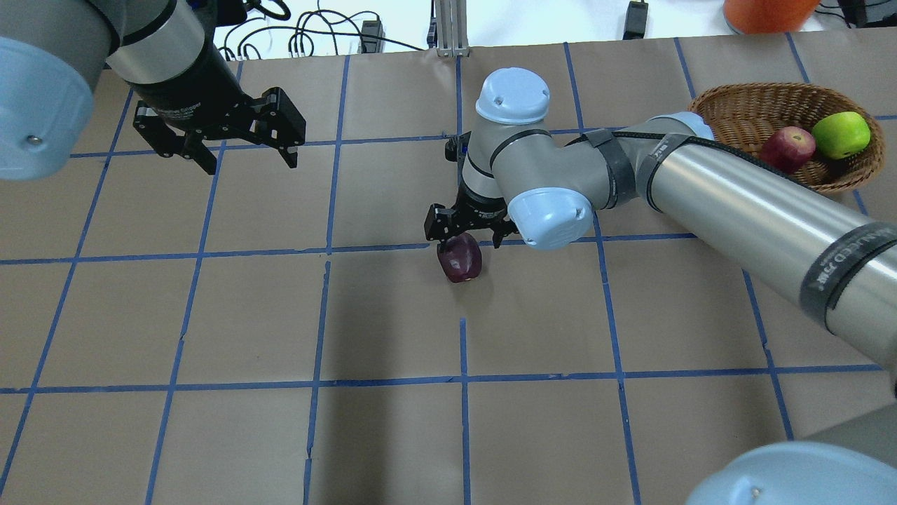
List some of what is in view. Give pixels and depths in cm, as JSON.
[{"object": "orange bucket with lid", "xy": [748, 17], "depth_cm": 110.5}, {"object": "aluminium frame post", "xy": [452, 27], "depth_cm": 99.5}, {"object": "black power adapter", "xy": [635, 27], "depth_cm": 115.3}]
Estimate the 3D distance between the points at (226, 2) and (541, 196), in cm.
33.4
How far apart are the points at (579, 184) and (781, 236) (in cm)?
18.7
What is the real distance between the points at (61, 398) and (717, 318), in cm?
108.5
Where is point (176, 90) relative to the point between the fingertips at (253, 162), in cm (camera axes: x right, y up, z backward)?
0.4, 2.7, 16.0
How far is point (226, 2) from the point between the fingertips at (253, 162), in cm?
16.8
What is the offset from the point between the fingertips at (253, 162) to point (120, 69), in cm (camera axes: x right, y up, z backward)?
-2.2, 3.4, 18.7
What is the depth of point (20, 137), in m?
0.238
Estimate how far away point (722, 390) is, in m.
0.760
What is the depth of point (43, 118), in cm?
24.4
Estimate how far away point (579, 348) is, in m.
0.798
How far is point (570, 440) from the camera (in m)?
0.741
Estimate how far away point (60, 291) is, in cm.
89.5
